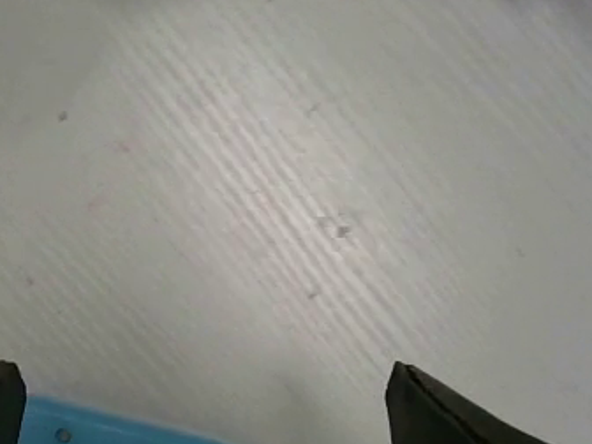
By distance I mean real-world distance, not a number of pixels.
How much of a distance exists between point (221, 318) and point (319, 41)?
0.312ft

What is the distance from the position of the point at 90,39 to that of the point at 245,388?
12.3cm

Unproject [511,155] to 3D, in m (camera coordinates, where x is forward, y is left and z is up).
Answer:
(0.233, -0.069, 0.021)

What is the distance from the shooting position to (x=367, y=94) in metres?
0.232

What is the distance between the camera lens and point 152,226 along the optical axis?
0.219m

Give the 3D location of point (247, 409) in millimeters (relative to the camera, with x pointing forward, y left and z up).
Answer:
(213, 15, -59)

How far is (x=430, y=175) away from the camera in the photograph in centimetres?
23.0

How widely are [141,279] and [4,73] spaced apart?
81mm

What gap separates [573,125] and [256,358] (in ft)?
0.418

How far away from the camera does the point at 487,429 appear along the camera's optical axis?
0.105 m

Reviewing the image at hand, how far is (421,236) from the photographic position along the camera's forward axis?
22.7cm

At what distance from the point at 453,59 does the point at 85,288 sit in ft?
0.460

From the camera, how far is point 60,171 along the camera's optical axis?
219 mm

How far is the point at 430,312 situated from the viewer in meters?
0.223

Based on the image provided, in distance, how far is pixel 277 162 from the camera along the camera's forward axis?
0.226 m

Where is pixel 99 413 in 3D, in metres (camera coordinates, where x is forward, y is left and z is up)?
(0.207, 0.061, -0.060)

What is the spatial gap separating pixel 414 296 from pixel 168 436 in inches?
3.53

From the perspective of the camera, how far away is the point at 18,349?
0.688 feet
